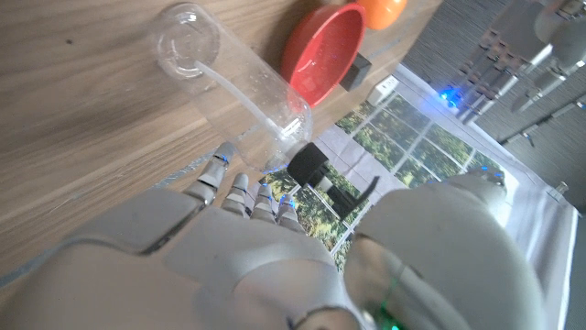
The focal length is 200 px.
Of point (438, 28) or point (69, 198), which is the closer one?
point (69, 198)

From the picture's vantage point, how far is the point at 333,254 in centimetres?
58.6

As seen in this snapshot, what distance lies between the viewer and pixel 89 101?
0.585ft

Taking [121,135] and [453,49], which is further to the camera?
[453,49]

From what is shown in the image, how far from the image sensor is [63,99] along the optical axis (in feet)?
0.54

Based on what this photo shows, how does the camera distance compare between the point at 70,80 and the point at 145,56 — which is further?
the point at 145,56

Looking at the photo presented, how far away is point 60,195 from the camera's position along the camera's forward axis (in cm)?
22.2

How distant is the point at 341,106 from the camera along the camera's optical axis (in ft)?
2.23

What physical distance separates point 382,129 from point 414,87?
32.3cm

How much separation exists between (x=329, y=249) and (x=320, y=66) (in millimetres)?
442

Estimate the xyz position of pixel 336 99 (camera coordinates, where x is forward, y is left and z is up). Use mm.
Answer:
(598, -116, 196)

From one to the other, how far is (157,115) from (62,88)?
0.256ft

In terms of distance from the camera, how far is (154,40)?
174mm

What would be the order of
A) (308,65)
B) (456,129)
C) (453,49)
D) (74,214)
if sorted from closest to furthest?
(74,214), (308,65), (456,129), (453,49)

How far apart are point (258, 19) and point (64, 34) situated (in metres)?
0.17

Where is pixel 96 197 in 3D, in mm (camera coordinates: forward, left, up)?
(257, 250, -29)

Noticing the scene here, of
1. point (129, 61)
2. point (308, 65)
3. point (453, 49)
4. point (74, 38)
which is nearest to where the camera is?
point (74, 38)

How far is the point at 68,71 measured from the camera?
156 mm

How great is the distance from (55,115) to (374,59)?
2.111ft

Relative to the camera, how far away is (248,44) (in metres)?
0.25

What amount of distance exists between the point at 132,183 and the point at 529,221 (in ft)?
3.76

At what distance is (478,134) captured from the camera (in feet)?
2.87

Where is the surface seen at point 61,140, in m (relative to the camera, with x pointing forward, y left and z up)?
(0.186, 0.212, 0.026)
